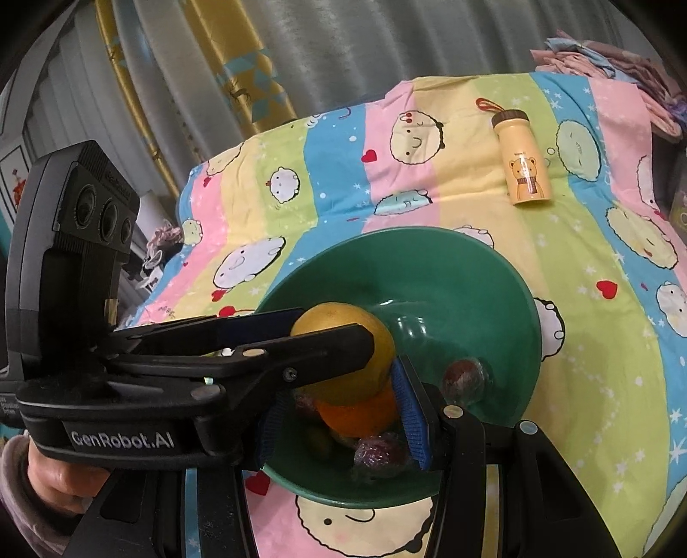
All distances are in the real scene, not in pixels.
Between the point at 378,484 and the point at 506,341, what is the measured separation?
0.124 meters

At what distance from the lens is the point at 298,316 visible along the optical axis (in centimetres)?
15.9

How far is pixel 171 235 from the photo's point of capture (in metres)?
0.783

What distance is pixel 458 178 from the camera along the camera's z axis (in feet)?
1.232

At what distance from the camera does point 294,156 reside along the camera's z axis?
1.526 feet

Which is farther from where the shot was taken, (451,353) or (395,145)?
(395,145)

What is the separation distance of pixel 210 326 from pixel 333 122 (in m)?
0.460

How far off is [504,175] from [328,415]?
422 millimetres

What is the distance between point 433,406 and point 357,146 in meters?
0.449

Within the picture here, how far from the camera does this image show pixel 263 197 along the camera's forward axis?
0.533 m

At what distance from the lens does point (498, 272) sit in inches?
6.05

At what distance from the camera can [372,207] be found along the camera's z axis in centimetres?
46.3

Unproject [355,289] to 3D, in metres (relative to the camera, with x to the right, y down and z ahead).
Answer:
(0.013, -0.004, 0.253)

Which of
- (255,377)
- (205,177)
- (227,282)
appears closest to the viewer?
(255,377)

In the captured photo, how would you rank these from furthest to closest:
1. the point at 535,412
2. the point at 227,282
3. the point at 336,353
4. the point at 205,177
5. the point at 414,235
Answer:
the point at 205,177
the point at 227,282
the point at 414,235
the point at 535,412
the point at 336,353

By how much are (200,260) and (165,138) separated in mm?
719

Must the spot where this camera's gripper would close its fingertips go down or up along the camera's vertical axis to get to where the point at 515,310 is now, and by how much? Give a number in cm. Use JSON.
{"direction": "up", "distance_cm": 2.6}

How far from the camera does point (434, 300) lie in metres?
0.223

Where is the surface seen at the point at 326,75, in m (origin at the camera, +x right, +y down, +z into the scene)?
(-0.049, -0.706, 0.643)

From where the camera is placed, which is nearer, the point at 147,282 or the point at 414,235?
the point at 414,235

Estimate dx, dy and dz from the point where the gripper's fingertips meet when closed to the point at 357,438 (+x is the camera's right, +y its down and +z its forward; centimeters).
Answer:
(0.9, 5.9, 2.7)

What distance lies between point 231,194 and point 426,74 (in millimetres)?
700

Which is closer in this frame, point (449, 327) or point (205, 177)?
point (449, 327)

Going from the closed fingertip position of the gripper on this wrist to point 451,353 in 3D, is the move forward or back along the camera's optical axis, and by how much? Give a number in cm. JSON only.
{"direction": "forward", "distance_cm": 6.8}

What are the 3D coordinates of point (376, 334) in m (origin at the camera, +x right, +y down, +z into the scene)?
(0.016, 0.019, 0.119)

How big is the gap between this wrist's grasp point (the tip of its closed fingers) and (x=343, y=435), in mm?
63

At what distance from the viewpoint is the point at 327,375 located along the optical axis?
0.306 feet
